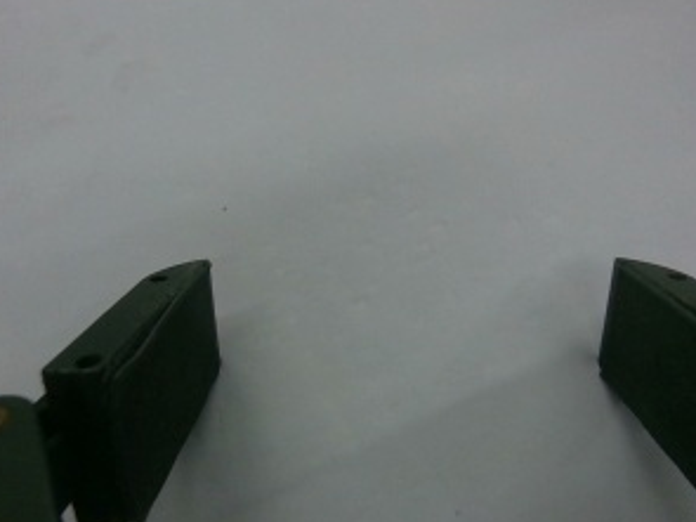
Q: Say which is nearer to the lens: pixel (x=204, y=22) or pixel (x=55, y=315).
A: Pixel (x=55, y=315).
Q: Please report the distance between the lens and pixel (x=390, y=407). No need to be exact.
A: 13 cm.
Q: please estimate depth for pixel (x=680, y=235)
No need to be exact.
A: 15 cm.
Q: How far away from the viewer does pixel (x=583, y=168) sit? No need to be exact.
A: 16 cm.
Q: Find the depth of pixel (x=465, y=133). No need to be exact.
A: 16 cm.
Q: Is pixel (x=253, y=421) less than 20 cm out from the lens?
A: Yes.
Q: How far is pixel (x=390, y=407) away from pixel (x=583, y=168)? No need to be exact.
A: 10 cm.
